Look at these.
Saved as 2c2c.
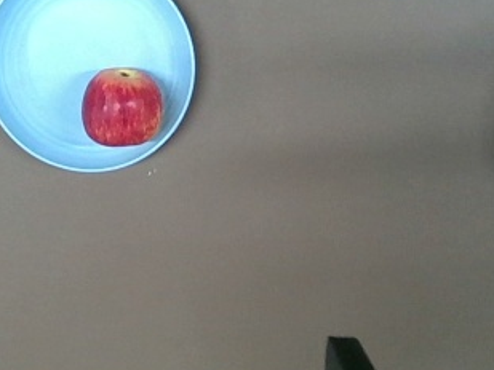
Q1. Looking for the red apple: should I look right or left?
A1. left

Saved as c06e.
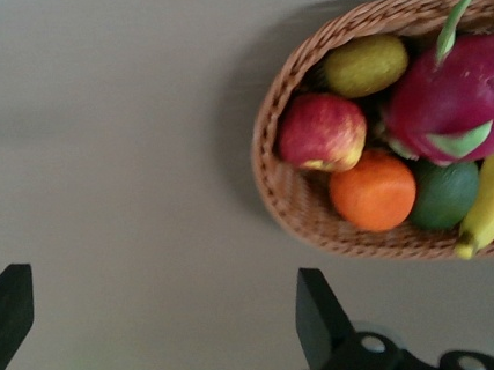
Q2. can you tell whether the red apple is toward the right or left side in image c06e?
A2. right

